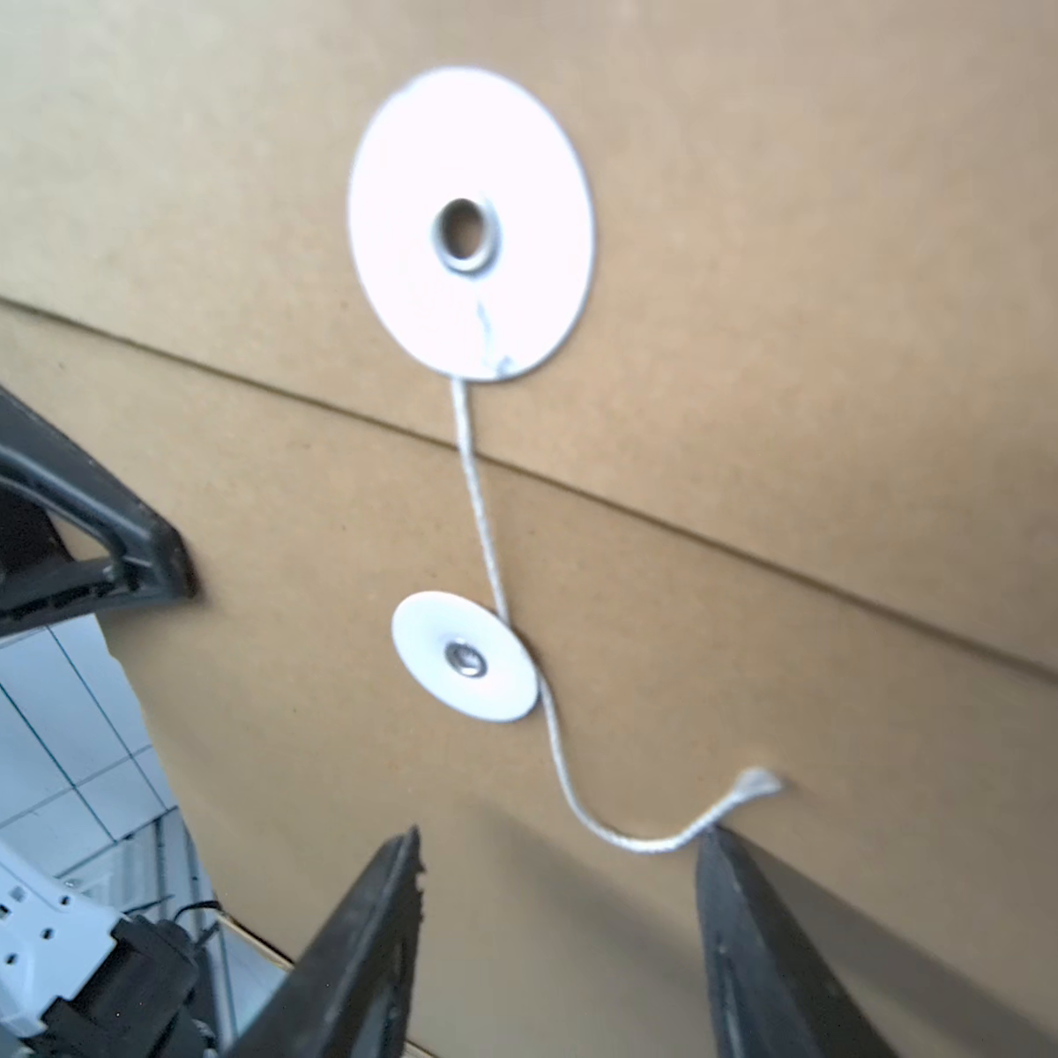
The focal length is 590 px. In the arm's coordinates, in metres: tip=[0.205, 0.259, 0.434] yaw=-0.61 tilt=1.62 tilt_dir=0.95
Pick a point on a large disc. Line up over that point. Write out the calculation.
Large disc: at (470, 225)
Spot straight below the gripper: (559, 867)
Offset right in the image ≈ 0.003 m
Offset up in the image ≈ 0.002 m
Image right, in the arm's axes = (cos(yaw), sin(yaw)) = (cos(-0.61), sin(-0.61)) = (0.820, -0.573)
Image up, in the arm's axes = (-sin(yaw), cos(yaw)) = (0.573, 0.820)
Move = offset right × image right + offset up × image up = 0.003 × (0.820, -0.573) + 0.002 × (0.573, 0.820) = (0.004, 0.000) m
Goal = tip + move = (0.205, 0.259) + (0.004, 0.000) = (0.209, 0.259) m
Distance to move = √(0.004² + 0.000²) = 0.004 m
Lined up to begin with (within 0.02 m)? 0.004 < 0.02, so yes
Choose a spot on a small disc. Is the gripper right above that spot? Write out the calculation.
Small disc: at (465, 670)
Spot straight below the gripper: (559, 867)
Offset right in the image ≈ -0.012 m
Offset up in the image ≈ 0.016 m
Image right, in the arm's axes = (cos(yaw), sin(yaw)) = (cos(-0.61), sin(-0.61)) = (0.820, -0.573)
Image up, in the arm's axes = (-sin(yaw), cos(yaw)) = (0.573, 0.820)
Move = offset right × image right + offset up × image up = -0.012 × (0.820, -0.573) + 0.016 × (0.573, 0.820) = (-0.001, 0.020) m
Goal = tip + move = (0.205, 0.259) + (-0.001, 0.020) = (0.204, 0.279) m
Distance to move = √((-0.001)² + 0.020²) = 0.02002 m
Lined up (within 0.02 m)? 0.02002 ≥ 0.02, so no
